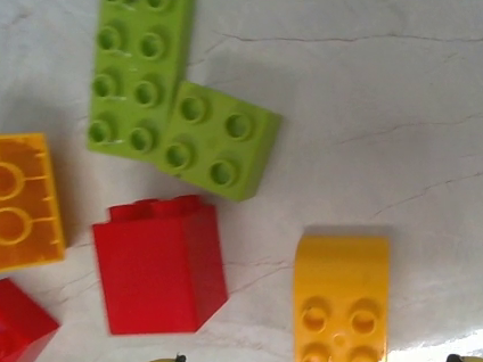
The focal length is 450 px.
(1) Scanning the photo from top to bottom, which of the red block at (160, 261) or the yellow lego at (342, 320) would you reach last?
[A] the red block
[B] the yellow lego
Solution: B
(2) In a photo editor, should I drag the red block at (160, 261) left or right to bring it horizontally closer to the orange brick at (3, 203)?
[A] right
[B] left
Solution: B
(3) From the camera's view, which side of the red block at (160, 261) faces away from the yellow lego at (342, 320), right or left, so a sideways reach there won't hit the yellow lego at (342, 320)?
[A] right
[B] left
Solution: B
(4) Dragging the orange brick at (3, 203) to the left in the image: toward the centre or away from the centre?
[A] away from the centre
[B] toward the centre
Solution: A
